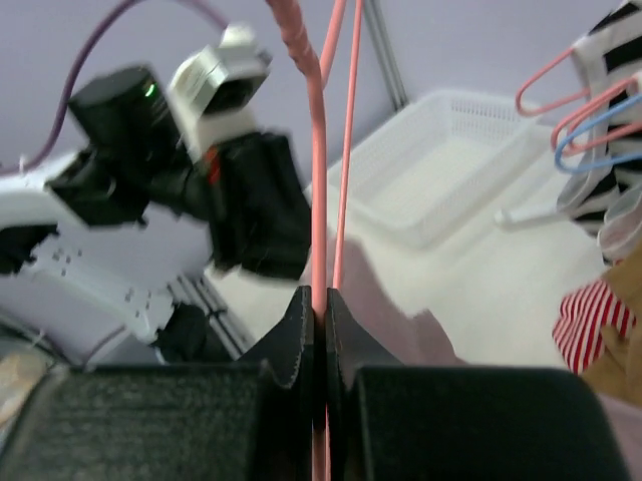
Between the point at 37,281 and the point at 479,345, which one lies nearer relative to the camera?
the point at 479,345

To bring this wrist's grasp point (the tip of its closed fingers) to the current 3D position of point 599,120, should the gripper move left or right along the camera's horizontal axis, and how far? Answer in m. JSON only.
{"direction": "right", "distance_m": 0.235}

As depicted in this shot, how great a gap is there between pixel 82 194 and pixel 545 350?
0.544 m

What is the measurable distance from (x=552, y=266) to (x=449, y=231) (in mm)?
172

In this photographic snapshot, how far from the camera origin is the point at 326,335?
99 millimetres

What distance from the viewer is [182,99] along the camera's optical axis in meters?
0.257

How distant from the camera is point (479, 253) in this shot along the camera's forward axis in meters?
0.635

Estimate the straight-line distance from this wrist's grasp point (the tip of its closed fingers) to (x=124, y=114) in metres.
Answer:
0.217

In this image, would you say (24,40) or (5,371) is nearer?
(24,40)

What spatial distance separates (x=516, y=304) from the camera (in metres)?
0.551

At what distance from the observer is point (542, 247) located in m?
0.596

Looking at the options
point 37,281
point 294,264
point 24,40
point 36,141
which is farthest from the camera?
point 37,281

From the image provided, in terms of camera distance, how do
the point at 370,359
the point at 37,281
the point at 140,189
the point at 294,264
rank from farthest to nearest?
1. the point at 37,281
2. the point at 140,189
3. the point at 294,264
4. the point at 370,359

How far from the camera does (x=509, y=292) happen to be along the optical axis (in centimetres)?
56.7

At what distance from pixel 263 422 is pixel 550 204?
692mm

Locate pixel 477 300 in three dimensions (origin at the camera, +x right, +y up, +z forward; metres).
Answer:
(0.226, -0.082, 0.578)

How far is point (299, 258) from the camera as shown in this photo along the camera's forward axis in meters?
0.283

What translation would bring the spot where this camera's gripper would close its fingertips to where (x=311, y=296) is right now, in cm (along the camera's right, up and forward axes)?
(-0.3, 0.2, -1.9)

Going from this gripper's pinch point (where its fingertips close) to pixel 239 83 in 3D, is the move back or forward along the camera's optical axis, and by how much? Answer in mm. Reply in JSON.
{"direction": "forward", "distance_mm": 102}

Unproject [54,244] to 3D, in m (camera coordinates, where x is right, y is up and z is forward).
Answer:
(-0.353, 0.001, 0.507)

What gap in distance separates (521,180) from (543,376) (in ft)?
2.495

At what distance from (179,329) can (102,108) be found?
399 mm

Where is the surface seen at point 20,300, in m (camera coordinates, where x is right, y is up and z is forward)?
(-0.582, -0.106, 0.742)

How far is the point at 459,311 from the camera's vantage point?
1.894 ft

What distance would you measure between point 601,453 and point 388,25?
1057 mm

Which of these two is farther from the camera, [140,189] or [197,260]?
[197,260]

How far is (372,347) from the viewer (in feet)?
0.291
